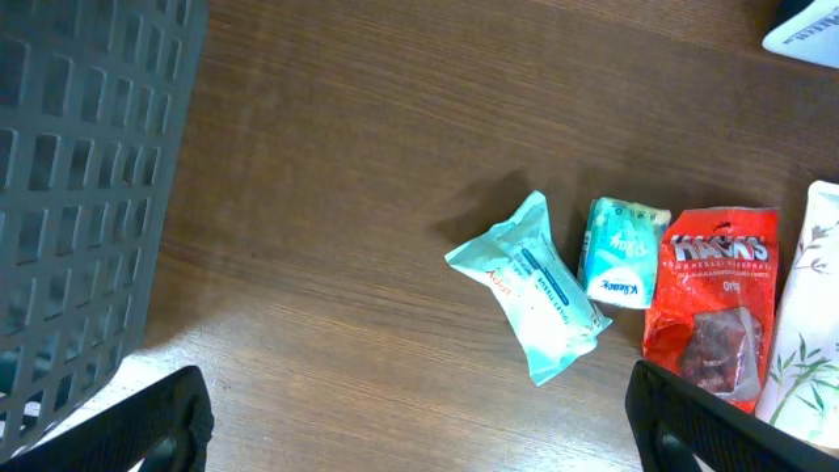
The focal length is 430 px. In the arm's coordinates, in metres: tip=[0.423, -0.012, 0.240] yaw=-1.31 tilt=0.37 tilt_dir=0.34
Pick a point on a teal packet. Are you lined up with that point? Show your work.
Teal packet: pixel (507, 260)
Going straight down, the gripper lands at: (429, 252)
Offset right in the image ≈ 0.056 m
Offset up in the image ≈ 0.001 m
Image right, in the arm's axes = (cos(yaw), sin(yaw)) = (cos(-1.31), sin(-1.31)) = (0.258, -0.966)
Image up, in the arm's axes = (-sin(yaw), cos(yaw)) = (0.966, 0.258)
Move = offset right × image right + offset up × image up = 0.056 × (0.258, -0.966) + 0.001 × (0.966, 0.258) = (0.015, -0.054) m
Target = tip + move = (0.423, -0.012) + (0.015, -0.054) = (0.438, -0.066) m
Length of the move = √(0.015² + (-0.054)²) = 0.056 m
Lined up (within 0.02 m)? 0.056 ≥ 0.02, so no
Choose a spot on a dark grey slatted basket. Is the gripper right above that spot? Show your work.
Dark grey slatted basket: pixel (97, 54)
Going straight down, the gripper lands at: (429, 252)
Offset right in the image ≈ -0.169 m
Offset up in the image ≈ 0.114 m
Image right, in the arm's axes = (cos(yaw), sin(yaw)) = (cos(-1.31), sin(-1.31)) = (0.258, -0.966)
Image up, in the arm's axes = (-sin(yaw), cos(yaw)) = (0.966, 0.258)
Move = offset right × image right + offset up × image up = -0.169 × (0.258, -0.966) + 0.114 × (0.966, 0.258) = (0.067, 0.193) m
Target = tip + move = (0.423, -0.012) + (0.067, 0.193) = (0.490, 0.181) m
Length of the move = √(0.067² + 0.193²) = 0.204 m
Lined up (within 0.02 m)? 0.204 ≥ 0.02, so no
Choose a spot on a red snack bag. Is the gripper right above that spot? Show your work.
Red snack bag: pixel (709, 327)
Going straight down, the gripper lands at: (429, 252)
Offset right in the image ≈ 0.205 m
Offset up in the image ≈ -0.047 m
Image right, in the arm's axes = (cos(yaw), sin(yaw)) = (cos(-1.31), sin(-1.31)) = (0.258, -0.966)
Image up, in the arm's axes = (-sin(yaw), cos(yaw)) = (0.966, 0.258)
Move = offset right × image right + offset up × image up = 0.205 × (0.258, -0.966) + (-0.047) × (0.966, 0.258) = (0.007, -0.210) m
Target = tip + move = (0.423, -0.012) + (0.007, -0.210) = (0.430, -0.222) m
Length of the move = √(0.007² + (-0.210)²) = 0.210 m
Lined up (within 0.02 m)? 0.210 ≥ 0.02, so no
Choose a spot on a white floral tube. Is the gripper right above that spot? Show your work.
White floral tube: pixel (800, 400)
Going straight down, the gripper lands at: (429, 252)
Offset right in the image ≈ 0.270 m
Offset up in the image ≈ -0.099 m
Image right, in the arm's axes = (cos(yaw), sin(yaw)) = (cos(-1.31), sin(-1.31)) = (0.258, -0.966)
Image up, in the arm's axes = (-sin(yaw), cos(yaw)) = (0.966, 0.258)
Move = offset right × image right + offset up × image up = 0.270 × (0.258, -0.966) + (-0.099) × (0.966, 0.258) = (-0.026, -0.286) m
Target = tip + move = (0.423, -0.012) + (-0.026, -0.286) = (0.397, -0.298) m
Length of the move = √((-0.026)² + (-0.286)²) = 0.287 m
Lined up (within 0.02 m)? 0.287 ≥ 0.02, so no
